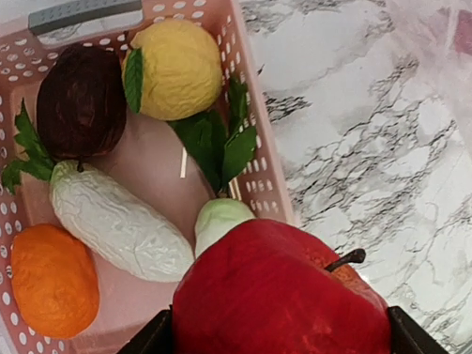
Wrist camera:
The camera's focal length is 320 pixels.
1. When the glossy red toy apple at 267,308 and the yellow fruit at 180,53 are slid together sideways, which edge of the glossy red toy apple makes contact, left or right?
left
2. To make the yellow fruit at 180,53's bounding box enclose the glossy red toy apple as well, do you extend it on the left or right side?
right
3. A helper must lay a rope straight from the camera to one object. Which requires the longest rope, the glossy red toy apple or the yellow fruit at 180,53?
the yellow fruit
